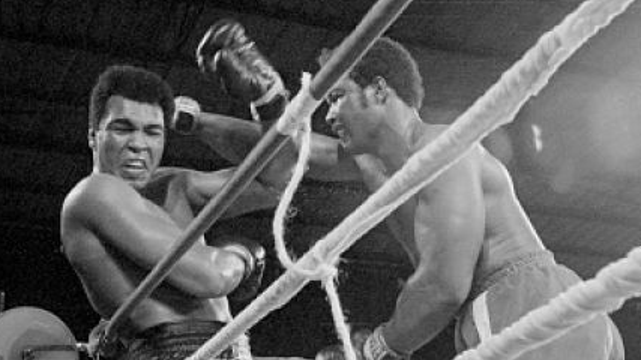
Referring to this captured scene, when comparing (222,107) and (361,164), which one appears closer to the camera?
(361,164)

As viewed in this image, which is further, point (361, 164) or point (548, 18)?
point (548, 18)

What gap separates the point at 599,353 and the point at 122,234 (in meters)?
0.86

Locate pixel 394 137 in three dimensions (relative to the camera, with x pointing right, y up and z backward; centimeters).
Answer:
(13, 8, -194)

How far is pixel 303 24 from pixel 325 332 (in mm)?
3072

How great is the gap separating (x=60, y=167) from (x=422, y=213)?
20.6 feet

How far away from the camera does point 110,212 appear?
1.96m

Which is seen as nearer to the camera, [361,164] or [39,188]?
[361,164]

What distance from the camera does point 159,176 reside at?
2329mm

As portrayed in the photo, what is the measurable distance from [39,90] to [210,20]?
1306mm

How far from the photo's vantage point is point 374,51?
1.98m

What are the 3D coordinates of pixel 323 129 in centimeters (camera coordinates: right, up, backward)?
(2, 32, -689)

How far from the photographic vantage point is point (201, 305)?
2.02 m

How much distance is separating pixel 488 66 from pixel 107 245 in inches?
207

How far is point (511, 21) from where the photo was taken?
6620 millimetres

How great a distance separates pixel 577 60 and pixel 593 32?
6389mm

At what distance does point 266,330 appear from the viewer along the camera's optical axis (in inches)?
334

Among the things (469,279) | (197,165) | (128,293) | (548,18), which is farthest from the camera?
(197,165)

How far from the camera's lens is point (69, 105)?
6.98 meters

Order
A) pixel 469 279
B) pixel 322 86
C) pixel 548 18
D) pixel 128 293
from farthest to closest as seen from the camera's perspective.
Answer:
pixel 548 18 > pixel 128 293 > pixel 469 279 > pixel 322 86

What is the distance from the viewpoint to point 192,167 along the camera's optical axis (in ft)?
25.8

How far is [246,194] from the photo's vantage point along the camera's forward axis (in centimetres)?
236

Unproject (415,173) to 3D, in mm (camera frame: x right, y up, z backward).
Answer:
(97, 7, -1099)
